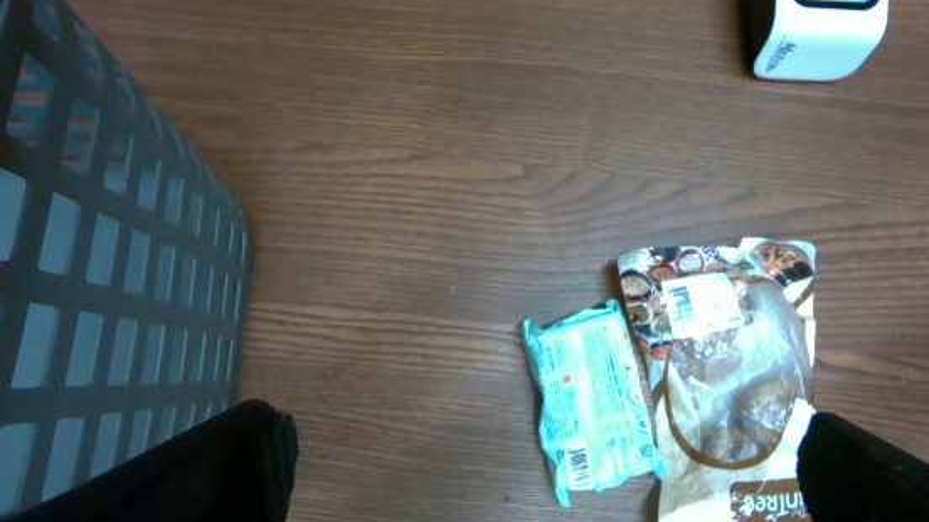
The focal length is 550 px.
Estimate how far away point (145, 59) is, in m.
0.42
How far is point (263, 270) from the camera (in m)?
0.39
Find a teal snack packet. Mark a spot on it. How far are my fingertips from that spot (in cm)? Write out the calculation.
Where the fingertips would meet: at (535, 435), depth ≈ 9.5 cm
Teal snack packet: at (596, 438), depth ≈ 36.0 cm
Forward = object depth - fingertip depth = 36.0 - 9.5 = 26.5 cm
Right of the fingertips ≈ 3.7 cm
Down from the fingertips ≈ 9.6 cm
Distance = √(forward² + right² + down²) = √(26.5² + 3.7² + 9.6²) = 28.4 cm
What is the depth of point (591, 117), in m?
0.44
